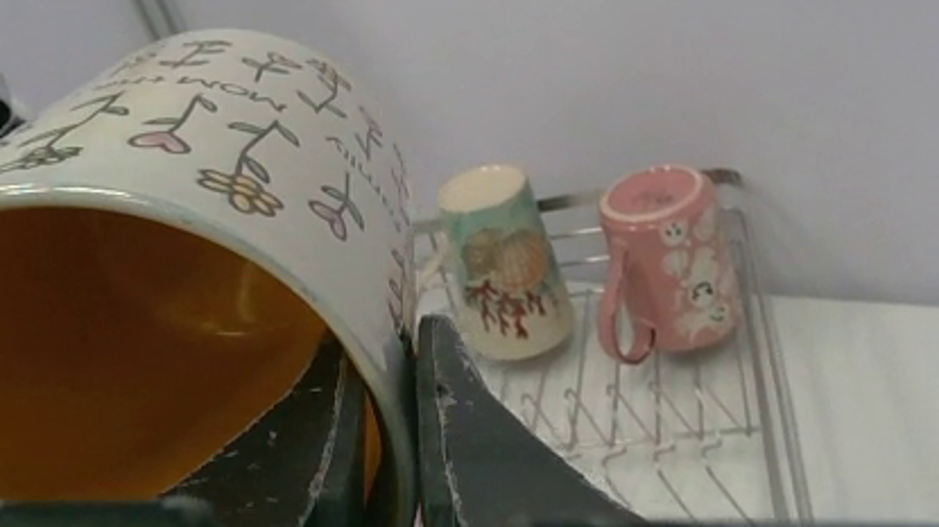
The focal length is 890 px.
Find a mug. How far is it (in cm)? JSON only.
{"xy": [673, 277], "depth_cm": 63.6}
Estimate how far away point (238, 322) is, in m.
0.200
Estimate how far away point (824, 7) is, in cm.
60.0
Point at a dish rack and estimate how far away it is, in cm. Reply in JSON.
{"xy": [686, 437], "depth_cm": 61.6}
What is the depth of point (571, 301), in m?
0.746
